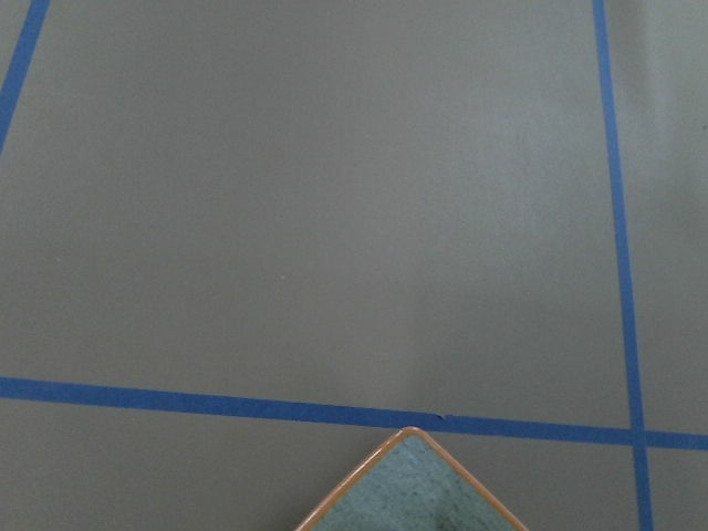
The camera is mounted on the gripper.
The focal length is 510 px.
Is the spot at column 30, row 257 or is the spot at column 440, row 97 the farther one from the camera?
the spot at column 440, row 97

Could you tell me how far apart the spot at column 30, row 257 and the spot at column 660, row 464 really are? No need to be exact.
384 millimeters

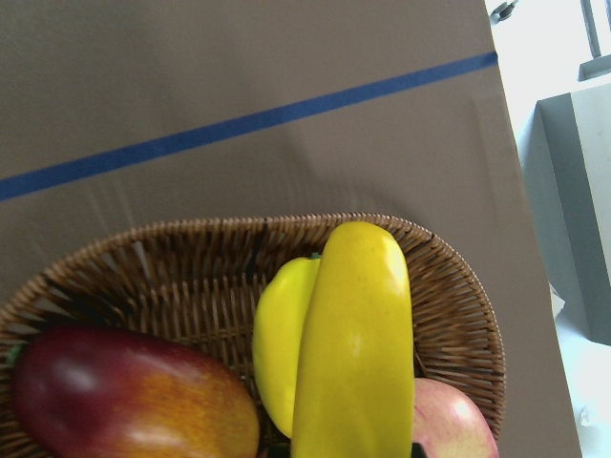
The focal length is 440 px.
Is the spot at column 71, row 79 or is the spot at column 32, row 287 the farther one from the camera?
the spot at column 71, row 79

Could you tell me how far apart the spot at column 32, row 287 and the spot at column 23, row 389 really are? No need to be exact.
46 millimeters

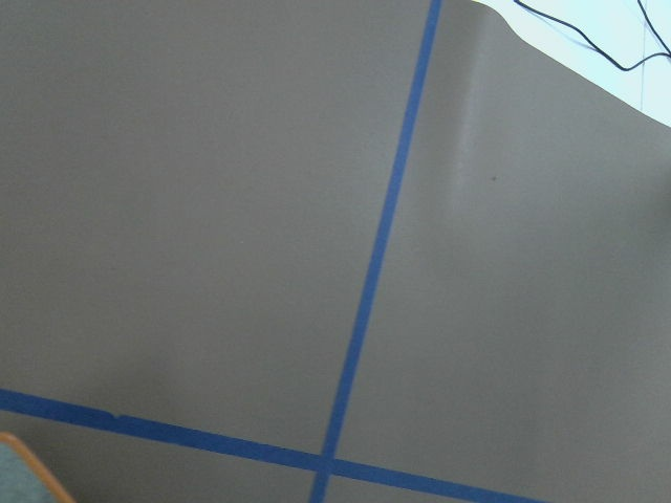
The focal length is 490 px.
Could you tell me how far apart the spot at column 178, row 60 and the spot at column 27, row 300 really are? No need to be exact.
174 millimeters

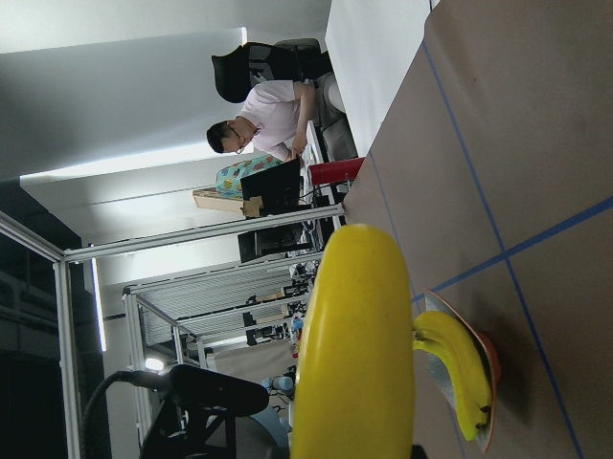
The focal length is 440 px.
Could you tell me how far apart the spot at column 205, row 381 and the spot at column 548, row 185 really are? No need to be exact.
456 millimeters

